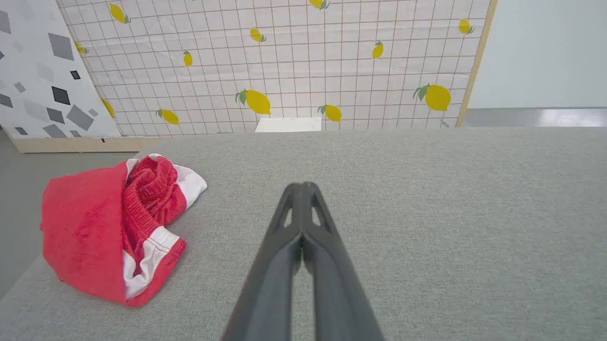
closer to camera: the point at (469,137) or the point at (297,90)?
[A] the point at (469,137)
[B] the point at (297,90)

[A] the point at (469,137)

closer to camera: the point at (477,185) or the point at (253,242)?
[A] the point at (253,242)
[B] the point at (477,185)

[A] the point at (253,242)

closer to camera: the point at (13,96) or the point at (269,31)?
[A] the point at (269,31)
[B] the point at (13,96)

[A] the point at (269,31)

